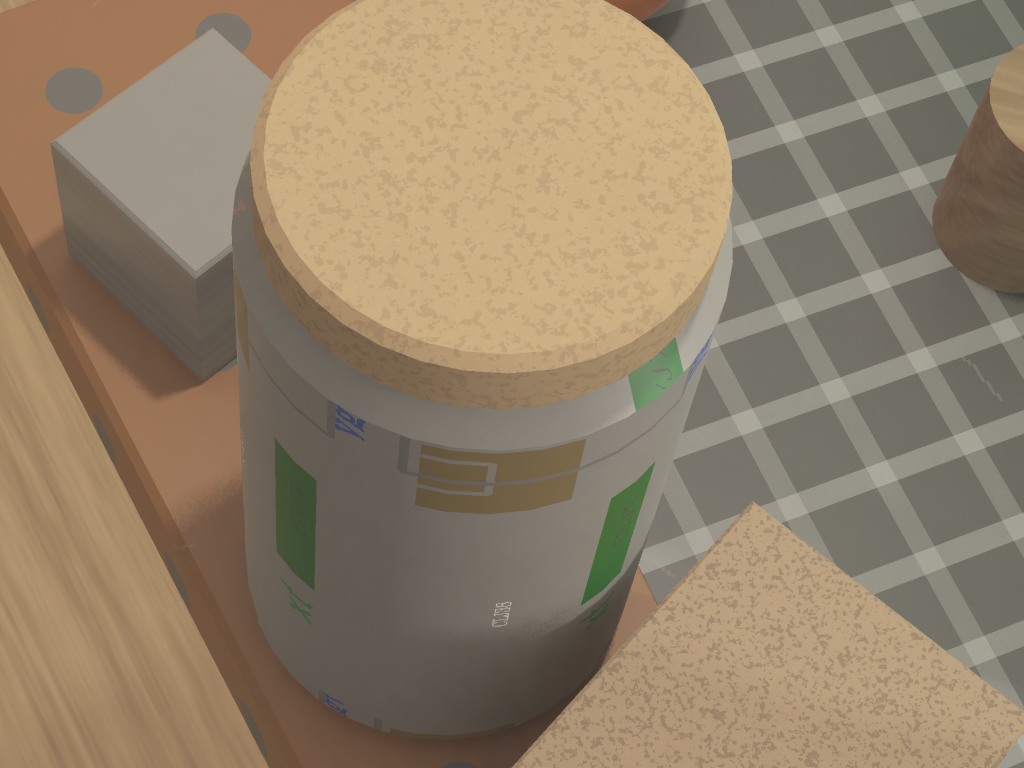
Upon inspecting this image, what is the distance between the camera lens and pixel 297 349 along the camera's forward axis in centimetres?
33.6

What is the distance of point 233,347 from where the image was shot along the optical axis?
48.2cm

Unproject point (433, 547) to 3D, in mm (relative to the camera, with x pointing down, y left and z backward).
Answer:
(27, 13, -364)

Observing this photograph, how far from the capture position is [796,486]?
1.587 feet

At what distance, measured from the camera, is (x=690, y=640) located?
1.320 ft

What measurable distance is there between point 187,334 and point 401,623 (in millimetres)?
105

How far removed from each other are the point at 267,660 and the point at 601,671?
8.6cm

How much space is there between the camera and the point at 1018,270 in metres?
0.50

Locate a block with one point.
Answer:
[166, 195]

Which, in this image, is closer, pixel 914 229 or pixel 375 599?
pixel 375 599

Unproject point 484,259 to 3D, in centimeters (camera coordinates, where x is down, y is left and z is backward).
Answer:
(-1.8, 0.4, -32.5)

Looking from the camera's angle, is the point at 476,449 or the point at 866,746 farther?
the point at 866,746

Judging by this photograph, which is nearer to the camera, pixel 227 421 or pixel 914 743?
pixel 914 743

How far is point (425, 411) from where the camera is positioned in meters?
0.33

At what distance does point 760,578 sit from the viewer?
410 millimetres

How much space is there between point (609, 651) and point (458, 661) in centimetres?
6.3

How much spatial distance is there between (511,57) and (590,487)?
6.9 cm

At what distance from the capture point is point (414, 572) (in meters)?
0.37
